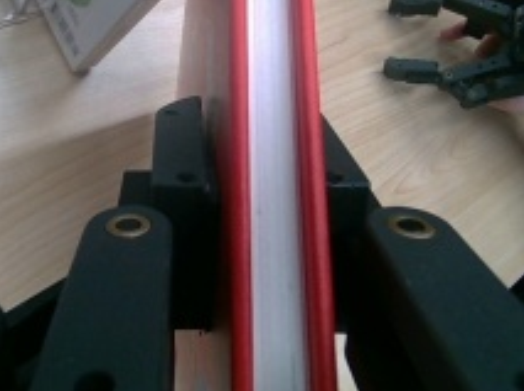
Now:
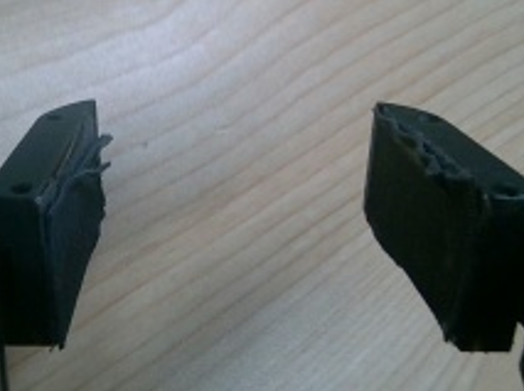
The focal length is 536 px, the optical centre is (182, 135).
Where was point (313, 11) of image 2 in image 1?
hidden
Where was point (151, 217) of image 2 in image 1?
hidden
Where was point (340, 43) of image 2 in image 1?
hidden
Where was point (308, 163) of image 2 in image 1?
hidden
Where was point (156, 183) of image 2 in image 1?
hidden
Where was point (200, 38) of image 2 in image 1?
hidden
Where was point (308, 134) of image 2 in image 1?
hidden
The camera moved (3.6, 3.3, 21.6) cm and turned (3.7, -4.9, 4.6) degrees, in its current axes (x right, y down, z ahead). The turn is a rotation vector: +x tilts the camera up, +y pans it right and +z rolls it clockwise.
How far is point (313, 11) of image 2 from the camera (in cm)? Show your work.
Match in image 1: hidden, so can't triangulate
Estimated depth ≈ 15.4 cm
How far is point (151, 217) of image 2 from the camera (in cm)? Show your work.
Match in image 1: hidden, so can't triangulate
Estimated depth ≈ 12.1 cm
